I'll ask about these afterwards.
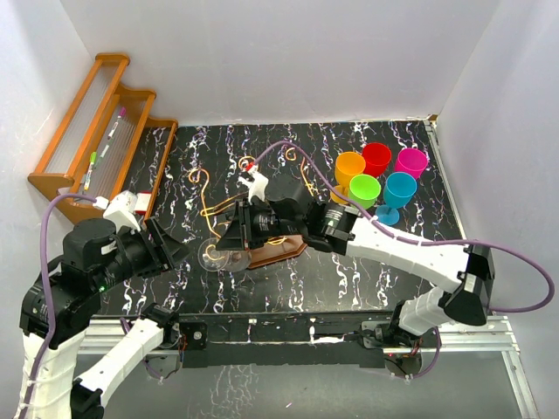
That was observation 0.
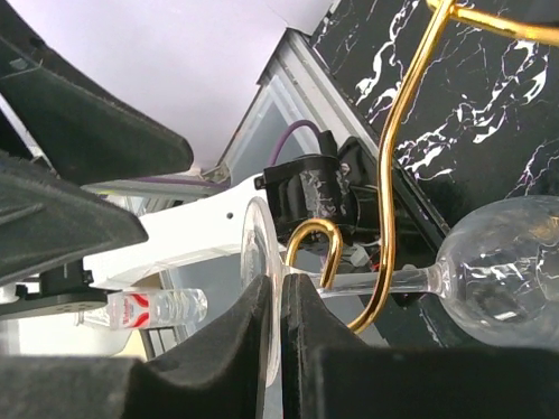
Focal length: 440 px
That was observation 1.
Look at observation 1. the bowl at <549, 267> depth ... 6.2 inches
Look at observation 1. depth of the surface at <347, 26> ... 21.3 inches
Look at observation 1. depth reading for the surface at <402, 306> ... 17.5 inches
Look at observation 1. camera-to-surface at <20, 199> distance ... 6.1 inches
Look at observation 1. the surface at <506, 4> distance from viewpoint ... 15.0 inches
